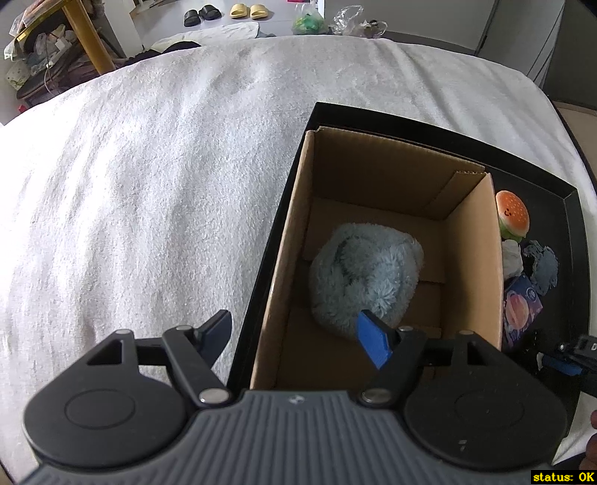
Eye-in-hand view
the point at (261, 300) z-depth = 0.232m
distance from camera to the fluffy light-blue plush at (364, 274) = 0.175m
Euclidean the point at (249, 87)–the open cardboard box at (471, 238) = 0.365m
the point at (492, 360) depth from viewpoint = 0.067m
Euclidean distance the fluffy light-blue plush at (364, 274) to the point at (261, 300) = 0.096m
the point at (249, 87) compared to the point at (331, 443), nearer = the point at (331, 443)
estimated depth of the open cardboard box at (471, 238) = 0.193m
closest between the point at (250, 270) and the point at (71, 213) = the point at (250, 270)
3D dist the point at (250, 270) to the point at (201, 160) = 0.159m
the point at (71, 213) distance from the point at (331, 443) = 0.441m
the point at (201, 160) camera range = 0.316m
